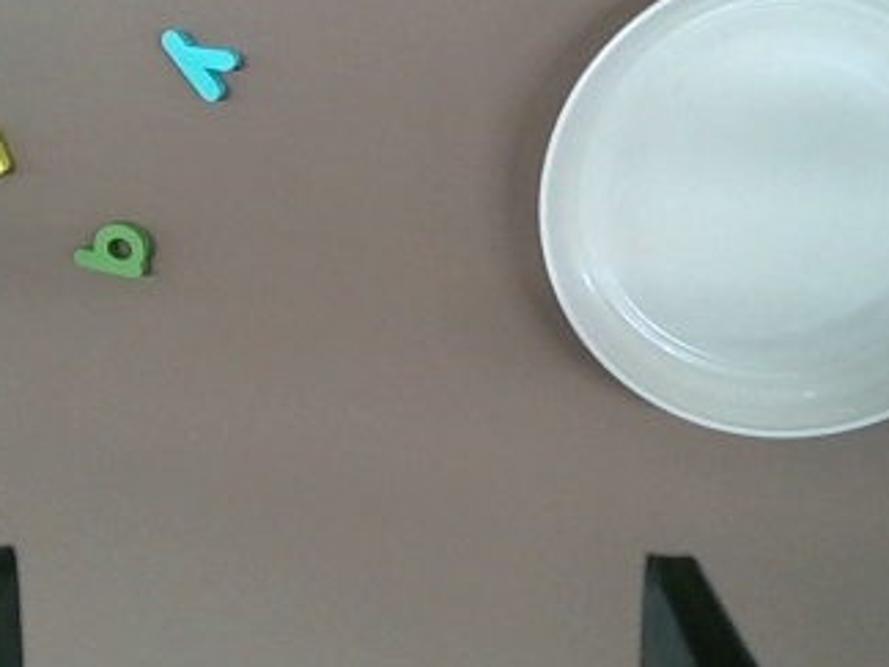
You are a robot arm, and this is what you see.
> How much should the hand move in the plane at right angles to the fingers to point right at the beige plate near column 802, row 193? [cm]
right: 17.4 cm, up: 2.7 cm
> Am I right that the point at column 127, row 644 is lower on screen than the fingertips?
yes
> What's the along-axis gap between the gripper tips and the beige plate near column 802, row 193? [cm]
27.3 cm
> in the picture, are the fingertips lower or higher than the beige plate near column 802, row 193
lower
